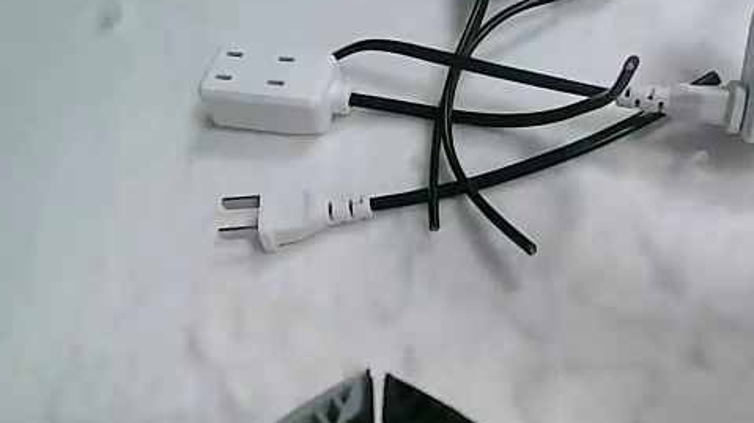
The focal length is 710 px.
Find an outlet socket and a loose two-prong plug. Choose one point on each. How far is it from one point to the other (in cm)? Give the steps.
Outlet socket: pixel (271, 91), depth ≈ 26.0 cm
Loose two-prong plug: pixel (280, 214), depth ≈ 23.9 cm
Difference across the image ≈ 4.7 cm
Depth difference = 26.0 - 23.9 = 2.1 cm
Total distance = √(difference across the image² + depth difference²) = √(4.7² + 2.1²) = 5.1 cm
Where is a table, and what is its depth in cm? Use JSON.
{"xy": [85, 334], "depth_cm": 24.4}
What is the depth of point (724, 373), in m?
0.194
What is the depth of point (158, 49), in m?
0.315
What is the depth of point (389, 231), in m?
0.240
